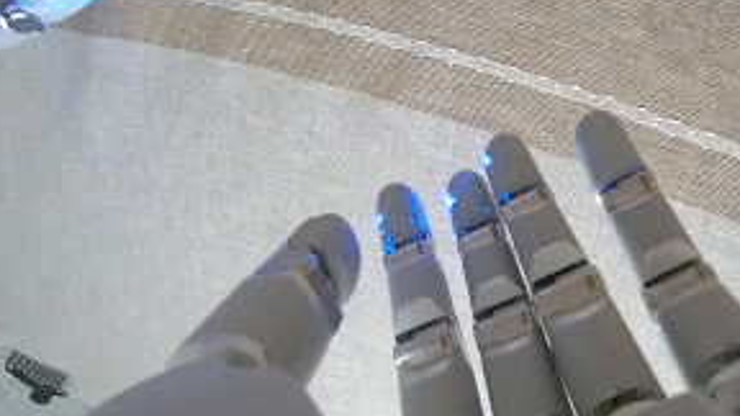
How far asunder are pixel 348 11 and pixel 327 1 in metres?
0.023

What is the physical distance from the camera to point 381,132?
59.8 cm

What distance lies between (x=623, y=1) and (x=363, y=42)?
242mm

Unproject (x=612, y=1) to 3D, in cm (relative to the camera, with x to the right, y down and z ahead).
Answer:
(20.1, -15.5, 46.6)

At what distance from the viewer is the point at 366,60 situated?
0.588m

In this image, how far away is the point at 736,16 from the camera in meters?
0.423

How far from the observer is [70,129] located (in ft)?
2.643

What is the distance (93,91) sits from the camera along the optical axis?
76.9cm

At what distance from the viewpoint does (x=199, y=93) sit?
69.5 cm

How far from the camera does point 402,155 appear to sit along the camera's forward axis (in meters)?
0.593

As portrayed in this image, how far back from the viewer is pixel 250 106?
2.188 ft

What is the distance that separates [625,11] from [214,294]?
563mm

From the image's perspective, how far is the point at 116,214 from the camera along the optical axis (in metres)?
0.811

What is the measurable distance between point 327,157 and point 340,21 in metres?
0.124

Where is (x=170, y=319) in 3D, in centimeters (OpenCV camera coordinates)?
(-25.7, 14.3, 82.0)

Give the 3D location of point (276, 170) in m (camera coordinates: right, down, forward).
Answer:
(-0.095, -0.033, 0.673)

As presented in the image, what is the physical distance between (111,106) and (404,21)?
1.271 feet

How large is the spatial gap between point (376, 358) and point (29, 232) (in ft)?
1.760
